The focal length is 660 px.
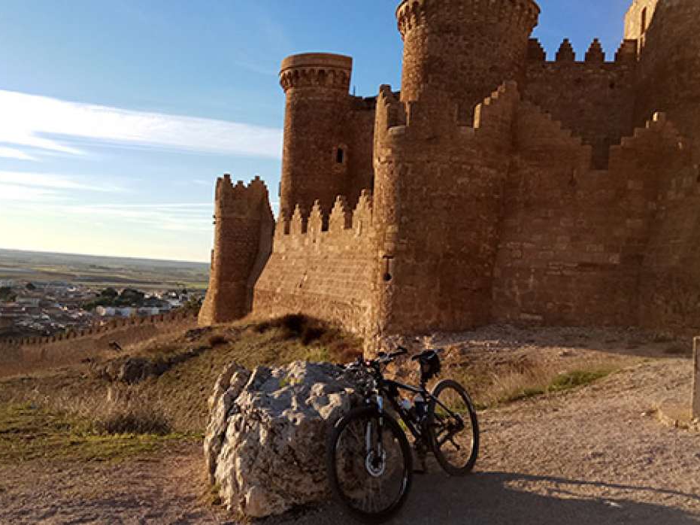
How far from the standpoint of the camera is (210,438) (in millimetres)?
6246

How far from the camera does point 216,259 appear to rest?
30.6 meters

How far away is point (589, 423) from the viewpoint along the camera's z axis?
24.2 ft

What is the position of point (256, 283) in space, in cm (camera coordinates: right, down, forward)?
(-410, 91, 2897)

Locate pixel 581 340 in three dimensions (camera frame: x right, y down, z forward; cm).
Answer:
(473, 159, 1361)

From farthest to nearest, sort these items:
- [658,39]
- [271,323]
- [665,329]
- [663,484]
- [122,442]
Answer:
[271,323]
[658,39]
[665,329]
[122,442]
[663,484]

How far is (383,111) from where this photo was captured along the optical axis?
15337 millimetres

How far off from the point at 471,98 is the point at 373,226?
628 centimetres

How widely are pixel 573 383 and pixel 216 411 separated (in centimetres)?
587

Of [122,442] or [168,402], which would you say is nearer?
[122,442]

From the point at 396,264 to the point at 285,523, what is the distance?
9950mm

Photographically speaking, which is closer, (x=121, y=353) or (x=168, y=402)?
(x=168, y=402)

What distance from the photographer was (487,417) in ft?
27.2

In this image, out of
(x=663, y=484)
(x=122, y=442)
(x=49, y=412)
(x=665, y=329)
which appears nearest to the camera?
(x=663, y=484)

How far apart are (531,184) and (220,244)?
60.3 ft

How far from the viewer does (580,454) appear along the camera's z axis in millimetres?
6324

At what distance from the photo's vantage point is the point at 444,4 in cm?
1935

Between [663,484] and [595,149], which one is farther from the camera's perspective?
[595,149]

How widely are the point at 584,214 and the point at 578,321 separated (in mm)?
2353

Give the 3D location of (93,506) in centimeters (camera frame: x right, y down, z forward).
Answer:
(-220, 209, 564)

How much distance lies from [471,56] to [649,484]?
1600cm

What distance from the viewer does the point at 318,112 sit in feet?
96.9

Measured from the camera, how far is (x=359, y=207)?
824 inches
